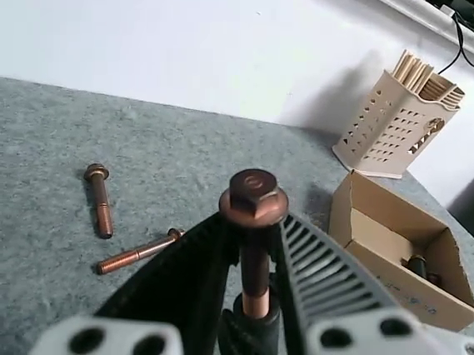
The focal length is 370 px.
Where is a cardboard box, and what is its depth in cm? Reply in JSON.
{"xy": [381, 229], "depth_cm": 51.0}
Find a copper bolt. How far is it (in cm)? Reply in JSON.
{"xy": [130, 257], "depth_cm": 28.9}
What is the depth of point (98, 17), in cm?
41.0
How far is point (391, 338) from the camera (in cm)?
7.1
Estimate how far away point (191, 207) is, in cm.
37.4
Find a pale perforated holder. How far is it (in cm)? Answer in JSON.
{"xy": [395, 123], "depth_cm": 56.4}
